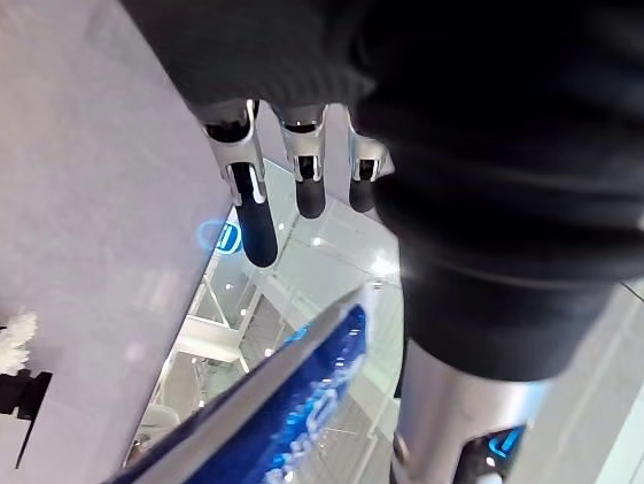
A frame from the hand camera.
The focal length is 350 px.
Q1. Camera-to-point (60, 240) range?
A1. 44.2 centimeters, roughly.

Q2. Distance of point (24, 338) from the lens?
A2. 43.7 centimeters, roughly.

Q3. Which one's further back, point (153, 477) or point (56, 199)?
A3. Point (56, 199) sits farther back.

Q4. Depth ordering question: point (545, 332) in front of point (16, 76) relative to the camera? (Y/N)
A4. Y

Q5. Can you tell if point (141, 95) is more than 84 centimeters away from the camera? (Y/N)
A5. N

